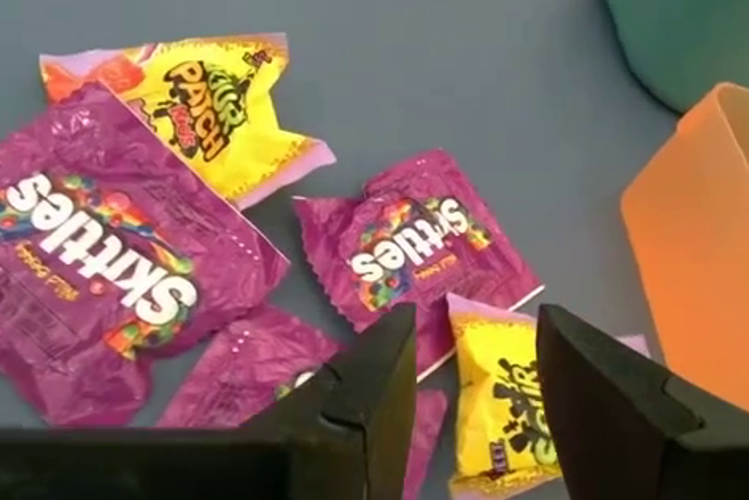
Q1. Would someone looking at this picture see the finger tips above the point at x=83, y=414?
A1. yes

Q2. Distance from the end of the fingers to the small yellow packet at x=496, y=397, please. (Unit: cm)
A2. 5.2

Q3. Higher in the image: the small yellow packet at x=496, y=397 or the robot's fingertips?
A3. the robot's fingertips

